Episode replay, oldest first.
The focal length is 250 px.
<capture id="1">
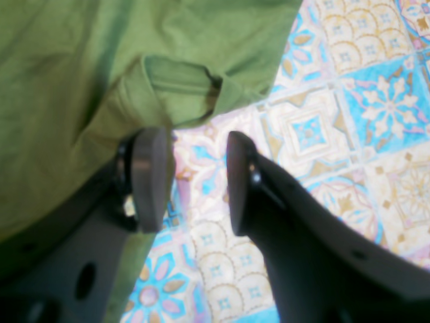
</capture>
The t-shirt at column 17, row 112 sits 18.5 centimeters from the camera.
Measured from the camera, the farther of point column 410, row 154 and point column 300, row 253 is point column 410, row 154.
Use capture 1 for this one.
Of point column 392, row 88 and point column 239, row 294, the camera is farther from point column 392, row 88.
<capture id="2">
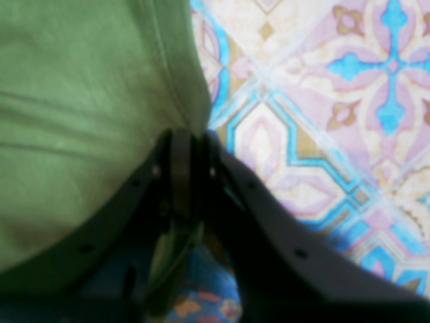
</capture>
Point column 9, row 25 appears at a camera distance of 12.0 centimeters.
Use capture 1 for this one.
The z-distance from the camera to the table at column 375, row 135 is 25.3 centimeters.
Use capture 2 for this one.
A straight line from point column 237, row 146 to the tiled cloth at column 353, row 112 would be 6.0 centimeters long.
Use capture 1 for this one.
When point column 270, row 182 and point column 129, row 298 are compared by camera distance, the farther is point column 129, row 298.
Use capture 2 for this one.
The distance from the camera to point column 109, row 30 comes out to 12.2 centimeters.
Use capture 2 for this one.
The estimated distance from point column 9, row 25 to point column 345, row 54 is 17.6 centimeters.
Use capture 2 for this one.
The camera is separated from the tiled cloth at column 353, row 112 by 13.2 centimeters.
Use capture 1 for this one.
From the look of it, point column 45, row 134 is 18.5 centimeters from the camera.
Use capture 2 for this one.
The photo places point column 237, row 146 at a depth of 13.3 centimeters.
